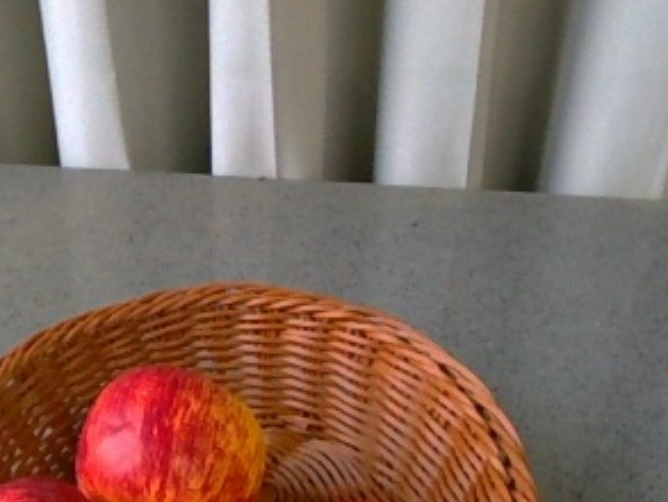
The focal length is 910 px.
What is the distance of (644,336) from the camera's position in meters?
0.54

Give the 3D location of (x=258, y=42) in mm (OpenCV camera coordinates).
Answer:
(-52, -143, 626)

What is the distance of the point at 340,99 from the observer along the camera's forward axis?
2.232 feet

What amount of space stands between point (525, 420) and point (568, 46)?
30.7 centimetres

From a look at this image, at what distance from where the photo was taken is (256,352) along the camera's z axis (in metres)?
0.44

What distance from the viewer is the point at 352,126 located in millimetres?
697

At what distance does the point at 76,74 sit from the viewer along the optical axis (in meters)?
0.66

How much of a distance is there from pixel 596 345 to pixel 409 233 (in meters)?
0.15

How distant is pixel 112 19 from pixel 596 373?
0.40 meters

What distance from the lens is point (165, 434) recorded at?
0.33 m

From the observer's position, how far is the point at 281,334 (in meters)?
0.44

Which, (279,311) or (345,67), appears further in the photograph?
(345,67)

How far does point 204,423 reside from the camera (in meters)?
0.33

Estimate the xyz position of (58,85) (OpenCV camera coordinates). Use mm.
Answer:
(-208, -124, 670)

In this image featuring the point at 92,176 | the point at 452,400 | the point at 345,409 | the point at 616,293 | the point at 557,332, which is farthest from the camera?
the point at 92,176

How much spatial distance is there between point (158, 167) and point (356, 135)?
159 millimetres

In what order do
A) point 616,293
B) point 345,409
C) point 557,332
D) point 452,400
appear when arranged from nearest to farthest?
point 452,400, point 345,409, point 557,332, point 616,293

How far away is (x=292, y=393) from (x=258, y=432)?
79 mm

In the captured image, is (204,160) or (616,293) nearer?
(616,293)

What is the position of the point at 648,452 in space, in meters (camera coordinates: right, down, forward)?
(0.153, 0.099, 0.460)

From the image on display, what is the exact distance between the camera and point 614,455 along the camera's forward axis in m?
0.46

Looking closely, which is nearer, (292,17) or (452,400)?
(452,400)

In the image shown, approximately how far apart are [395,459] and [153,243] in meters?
0.27
